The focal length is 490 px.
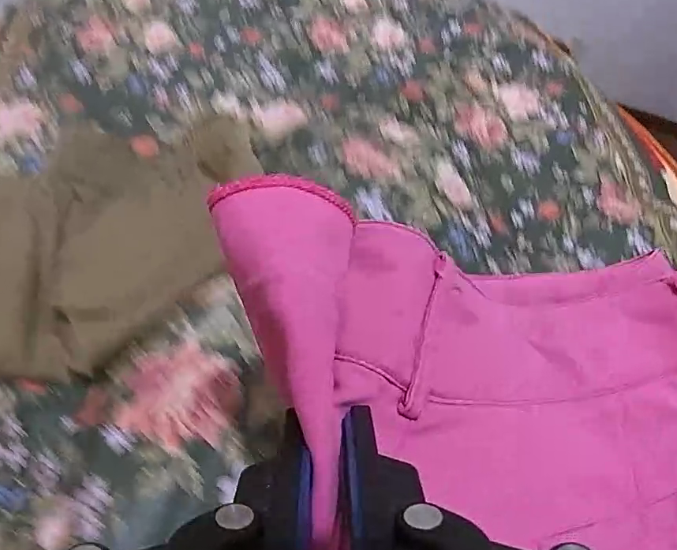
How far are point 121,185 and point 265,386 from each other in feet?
0.72

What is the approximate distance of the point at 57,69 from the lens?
399 mm

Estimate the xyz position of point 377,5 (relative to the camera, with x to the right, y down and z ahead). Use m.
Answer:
(0.048, -0.329, 0.524)

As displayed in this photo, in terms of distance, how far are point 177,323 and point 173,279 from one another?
0.04m

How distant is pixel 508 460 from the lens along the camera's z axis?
0.437 ft

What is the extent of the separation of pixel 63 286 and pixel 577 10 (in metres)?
1.75

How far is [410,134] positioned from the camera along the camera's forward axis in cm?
39.1

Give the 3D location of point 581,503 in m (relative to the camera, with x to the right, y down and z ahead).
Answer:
(0.080, 0.073, 0.132)

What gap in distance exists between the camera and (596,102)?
0.48m

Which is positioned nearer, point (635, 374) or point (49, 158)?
point (635, 374)

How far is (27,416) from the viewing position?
25.3 centimetres

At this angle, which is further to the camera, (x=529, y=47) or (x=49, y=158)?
(x=529, y=47)

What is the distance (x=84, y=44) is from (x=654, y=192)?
0.61 m

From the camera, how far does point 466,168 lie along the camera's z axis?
0.39m

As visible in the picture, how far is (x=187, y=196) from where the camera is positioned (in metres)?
0.34

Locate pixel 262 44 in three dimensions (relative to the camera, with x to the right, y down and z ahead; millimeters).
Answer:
(-81, -250, 480)

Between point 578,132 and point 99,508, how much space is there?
517 mm

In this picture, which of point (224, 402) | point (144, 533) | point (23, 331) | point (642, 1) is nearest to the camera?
point (144, 533)

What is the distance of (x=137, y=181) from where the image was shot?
35.5cm

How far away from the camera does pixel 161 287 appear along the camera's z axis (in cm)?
27.6

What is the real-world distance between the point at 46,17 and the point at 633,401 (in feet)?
2.06

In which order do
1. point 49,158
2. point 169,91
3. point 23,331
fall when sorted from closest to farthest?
1. point 23,331
2. point 49,158
3. point 169,91

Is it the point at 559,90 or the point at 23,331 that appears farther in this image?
the point at 559,90
